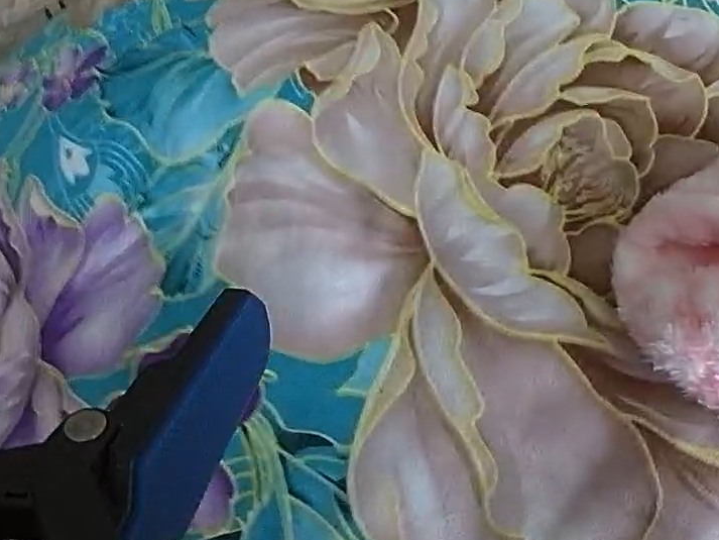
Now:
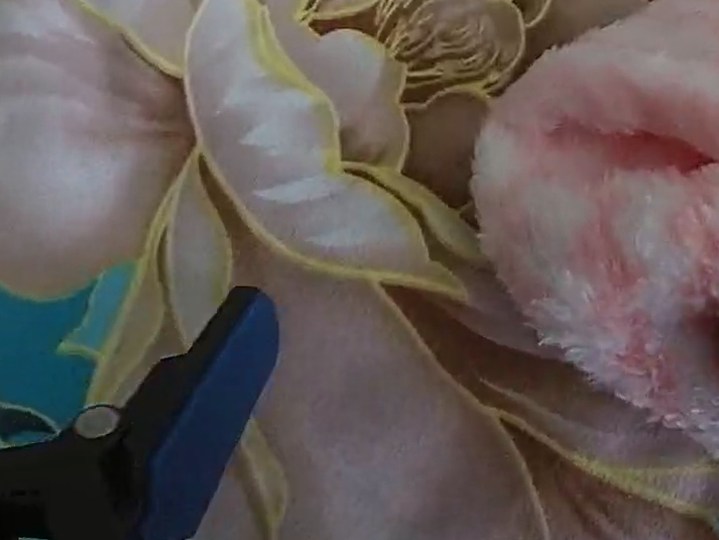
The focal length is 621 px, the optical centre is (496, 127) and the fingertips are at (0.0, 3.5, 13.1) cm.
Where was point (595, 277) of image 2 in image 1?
[684, 327]
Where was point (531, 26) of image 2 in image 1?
[643, 176]
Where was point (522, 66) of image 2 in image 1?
[639, 204]
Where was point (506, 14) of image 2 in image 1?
[626, 169]
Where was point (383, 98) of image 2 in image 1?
[552, 229]
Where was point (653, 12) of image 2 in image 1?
out of view
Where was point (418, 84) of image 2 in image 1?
[573, 219]
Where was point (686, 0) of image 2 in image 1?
out of view
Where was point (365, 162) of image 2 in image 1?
[544, 269]
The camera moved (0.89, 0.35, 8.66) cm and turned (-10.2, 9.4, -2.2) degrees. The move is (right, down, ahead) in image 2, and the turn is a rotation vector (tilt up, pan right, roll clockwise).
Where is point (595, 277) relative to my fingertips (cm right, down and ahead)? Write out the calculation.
In image 1: (684, 327)
Lens distortion: too large to triangulate
Estimated depth ~ 10.7 cm
Right of the camera = (x - centre x) * depth / focal length = (595 - 496) * 10.7 / 621 = 1.7 cm
Down from the camera = (y - centre y) * depth / focal length = (277 - 127) * 10.7 / 621 = 2.6 cm
From the fingertips = (right, down, depth) - fingertips = (1.7, 2.6, 10.7) - (0.0, 3.5, 13.1) = (1.7, -0.9, -2.4) cm
If I closed now, would that point be between the fingertips? maybe
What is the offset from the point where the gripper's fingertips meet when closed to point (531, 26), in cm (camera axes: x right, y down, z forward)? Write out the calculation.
In image 1: (643, 176)
Lens distortion: small
Corrected for the turn = (643, 176) rotated by (10.2, -9.4, 2.2) degrees = (539, 69)
Shift in y = 69 - 26 = 43 px
Pixels from centre = 69 - 127 = -58 px
Depth = (focal length * move down - pixels from centre * move ahead) / shift = (621 * 0.35 - (-58) * 8.66) / 43 = (217.35 - (-502.28)) / 43 = 719.63 / 43 = 16.7 cm
Right of the camera = (x - centre x) * depth / focal length = (531 - 496) * 16.7 / 621 = 0.9 cm
Down from the camera = (y - centre y) * depth / focal length = (26 - 127) * 16.7 / 621 = -2.7 cm
From the fingertips = (right, down, depth) - fingertips = (0.9, -2.7, 16.7) - (0.0, 3.5, 13.1) = (0.9, -6.2, 3.6) cm
If I closed now, would that point be between the fingertips? no
